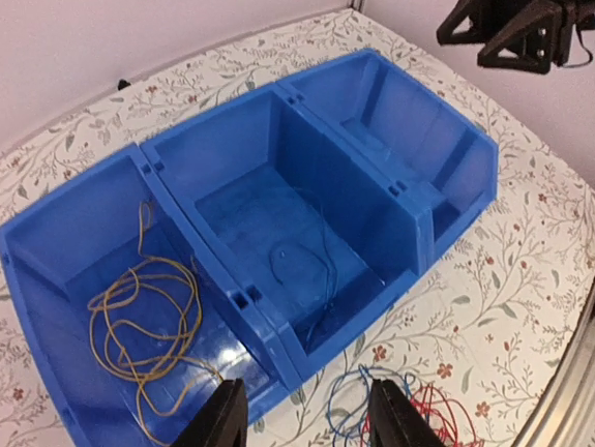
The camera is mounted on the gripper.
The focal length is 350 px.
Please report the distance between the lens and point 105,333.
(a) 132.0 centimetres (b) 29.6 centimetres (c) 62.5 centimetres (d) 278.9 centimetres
(b) 29.6 centimetres
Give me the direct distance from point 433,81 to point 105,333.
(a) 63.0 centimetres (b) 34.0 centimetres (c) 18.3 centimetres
(a) 63.0 centimetres
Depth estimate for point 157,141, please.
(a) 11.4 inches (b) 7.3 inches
(a) 11.4 inches
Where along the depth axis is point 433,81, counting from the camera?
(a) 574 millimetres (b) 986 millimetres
(a) 574 millimetres
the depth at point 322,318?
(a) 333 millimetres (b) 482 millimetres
(a) 333 millimetres
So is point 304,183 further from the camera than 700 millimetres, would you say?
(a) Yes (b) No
(b) No
